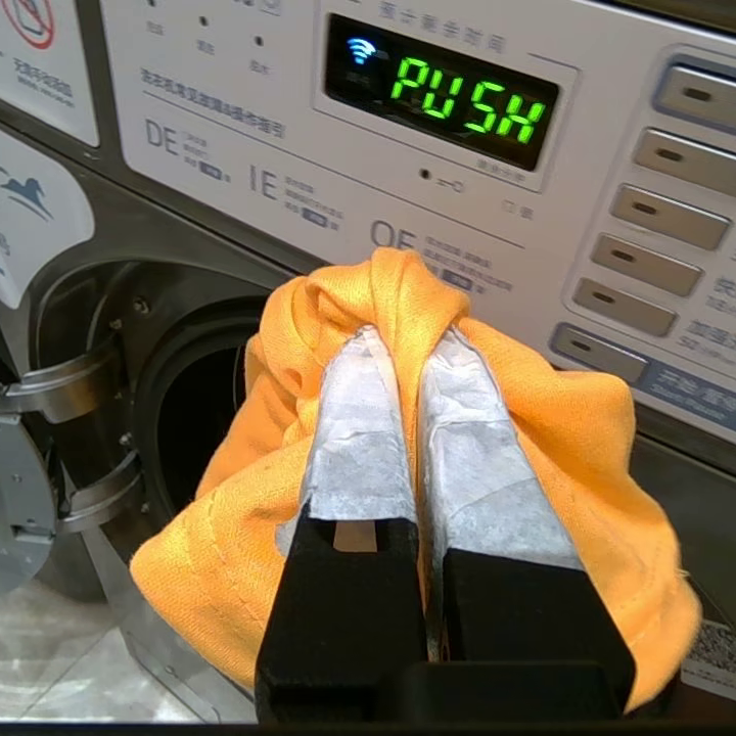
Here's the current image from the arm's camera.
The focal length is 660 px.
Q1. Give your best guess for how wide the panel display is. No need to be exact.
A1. 1 in

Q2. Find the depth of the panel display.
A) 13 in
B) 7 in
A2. B) 7 in

